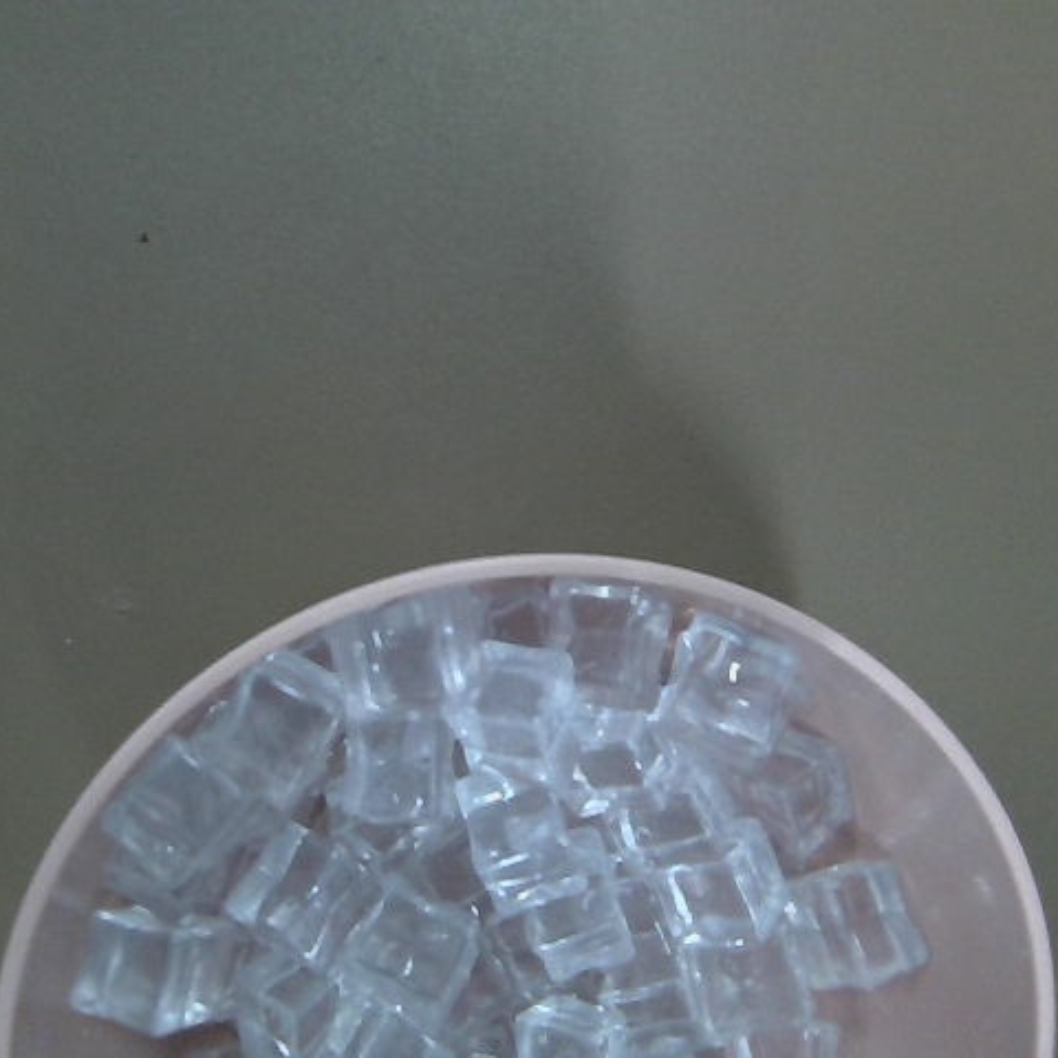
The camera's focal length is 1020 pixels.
Question: teleop here, will the ice located at 854,935 fit between the pads at 5 centimeters open? Return JSON.
Answer: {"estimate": true}

Question: camera to the ice located at 854,935 distance pls
Use centimeters. Roughly is fine. Return JSON.
Answer: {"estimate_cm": 22}

